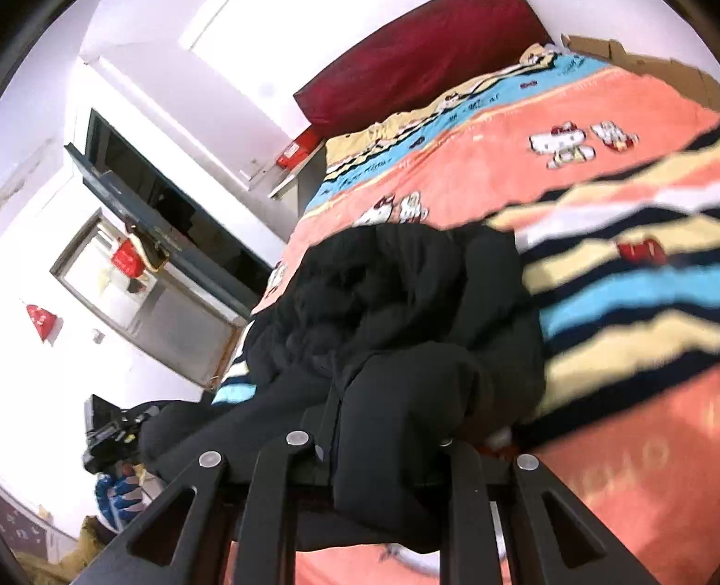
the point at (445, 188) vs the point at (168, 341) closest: the point at (445, 188)
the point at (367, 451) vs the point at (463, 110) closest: the point at (367, 451)
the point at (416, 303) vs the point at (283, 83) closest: the point at (416, 303)
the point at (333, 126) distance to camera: 148.8 cm
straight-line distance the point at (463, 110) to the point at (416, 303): 99.5 cm
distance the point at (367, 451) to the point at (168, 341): 256.5 cm
